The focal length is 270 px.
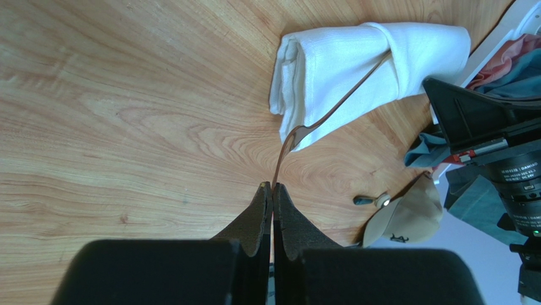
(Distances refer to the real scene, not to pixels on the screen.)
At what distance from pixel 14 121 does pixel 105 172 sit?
0.050m

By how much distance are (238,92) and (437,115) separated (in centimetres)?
25.4

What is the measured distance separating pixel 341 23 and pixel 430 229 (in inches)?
25.53

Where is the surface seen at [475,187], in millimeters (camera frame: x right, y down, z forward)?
(325, 52, 440)

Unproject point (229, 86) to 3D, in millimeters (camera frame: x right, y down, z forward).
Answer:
(-29, -45, 177)

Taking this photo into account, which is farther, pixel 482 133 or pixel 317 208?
pixel 317 208

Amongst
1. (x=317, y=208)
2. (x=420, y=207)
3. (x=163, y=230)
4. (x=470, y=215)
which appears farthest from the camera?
(x=420, y=207)

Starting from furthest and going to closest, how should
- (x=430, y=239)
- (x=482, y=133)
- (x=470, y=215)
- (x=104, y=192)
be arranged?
(x=430, y=239)
(x=470, y=215)
(x=482, y=133)
(x=104, y=192)

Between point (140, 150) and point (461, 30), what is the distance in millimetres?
339

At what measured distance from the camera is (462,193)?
1.488 feet

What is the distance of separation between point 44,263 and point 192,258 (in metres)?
0.202

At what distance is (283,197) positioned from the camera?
120 millimetres

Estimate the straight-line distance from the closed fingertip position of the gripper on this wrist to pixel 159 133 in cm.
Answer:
7.8

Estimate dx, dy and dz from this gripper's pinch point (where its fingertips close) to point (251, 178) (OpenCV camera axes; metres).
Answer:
(-0.021, 0.003, 0.107)

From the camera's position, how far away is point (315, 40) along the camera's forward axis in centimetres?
17.9

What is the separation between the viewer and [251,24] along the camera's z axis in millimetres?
160

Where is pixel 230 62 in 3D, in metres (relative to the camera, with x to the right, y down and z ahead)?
(-0.027, -0.056, 0.167)

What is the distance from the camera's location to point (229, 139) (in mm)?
207

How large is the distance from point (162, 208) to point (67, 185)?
0.224 feet

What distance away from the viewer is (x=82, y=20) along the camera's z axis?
11.1 centimetres

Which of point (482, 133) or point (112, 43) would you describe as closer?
point (112, 43)

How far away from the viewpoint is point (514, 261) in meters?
0.682

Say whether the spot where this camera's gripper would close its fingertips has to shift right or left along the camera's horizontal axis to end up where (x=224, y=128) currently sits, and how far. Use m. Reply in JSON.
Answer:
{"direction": "left", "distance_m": 0.035}

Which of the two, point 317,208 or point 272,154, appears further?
point 317,208

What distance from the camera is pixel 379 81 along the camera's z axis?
9.67 inches

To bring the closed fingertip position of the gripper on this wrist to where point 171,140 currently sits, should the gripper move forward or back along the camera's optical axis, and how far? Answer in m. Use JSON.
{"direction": "forward", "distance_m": 0.025}

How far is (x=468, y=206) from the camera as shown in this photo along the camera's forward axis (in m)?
0.452
